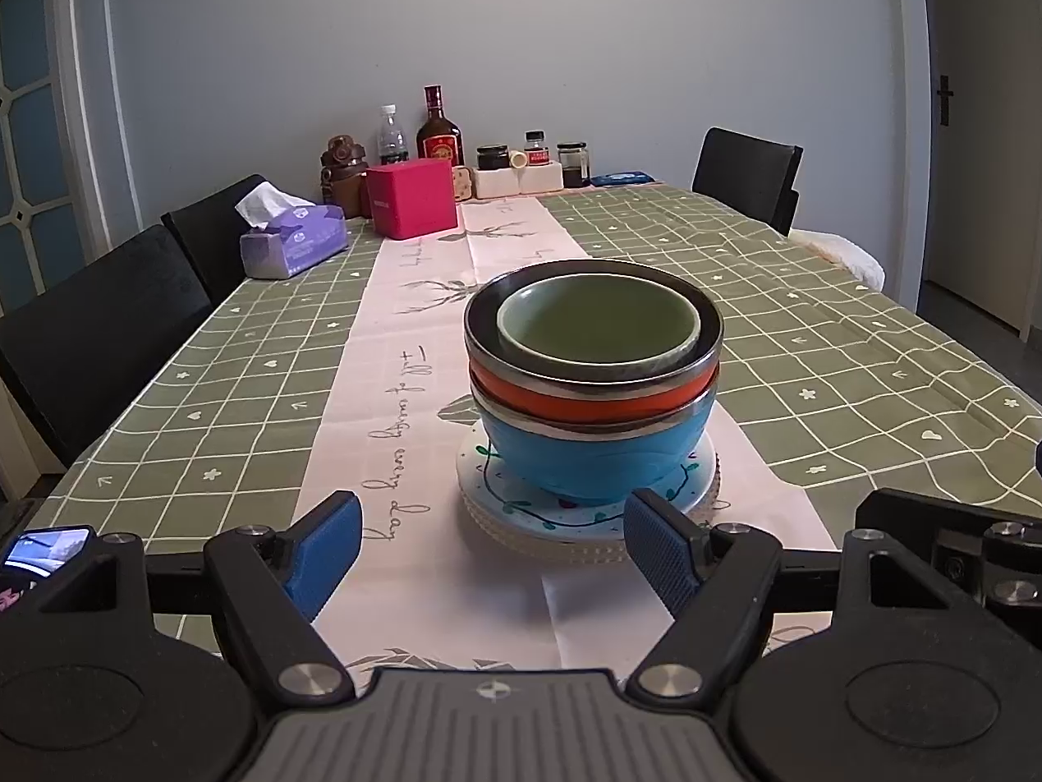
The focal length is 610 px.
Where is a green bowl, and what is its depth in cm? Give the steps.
Location: (597, 321)
Edge pixels: (498, 327), (700, 327)
Apparent size = 700 - 498 = 202 px
True size: about 10.0 cm
Depth = focal length * true size / apparent size = 610 * 10.0 / 202 = 30.2 cm
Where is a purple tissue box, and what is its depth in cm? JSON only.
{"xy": [293, 247], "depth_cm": 86.1}
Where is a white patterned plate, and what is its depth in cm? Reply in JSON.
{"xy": [539, 514], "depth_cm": 30.1}
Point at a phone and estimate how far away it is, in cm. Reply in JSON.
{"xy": [47, 547], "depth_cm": 31.0}
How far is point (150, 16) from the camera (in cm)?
112.9
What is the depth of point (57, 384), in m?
0.453
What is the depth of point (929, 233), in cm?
241.6
